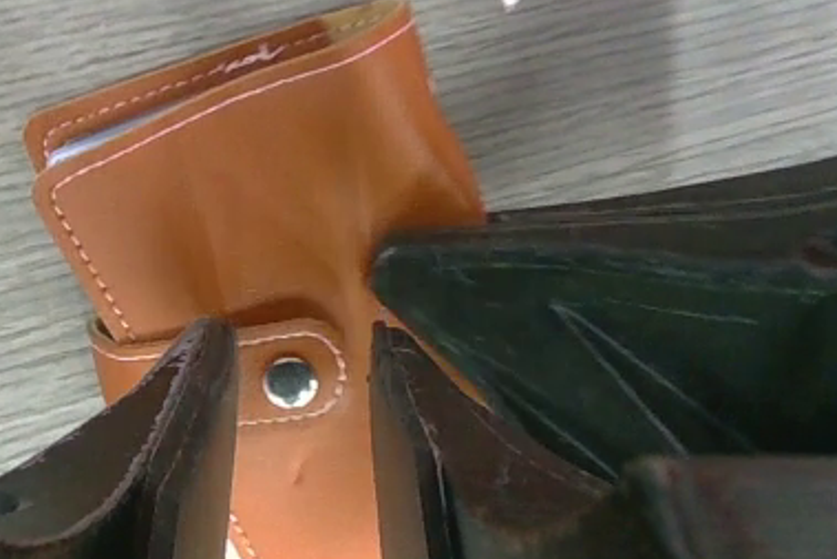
Tell me how far the end effector's fingertips are from the metal snap at (x=290, y=381). Measure in cm. No need to be exact. Number only.
1

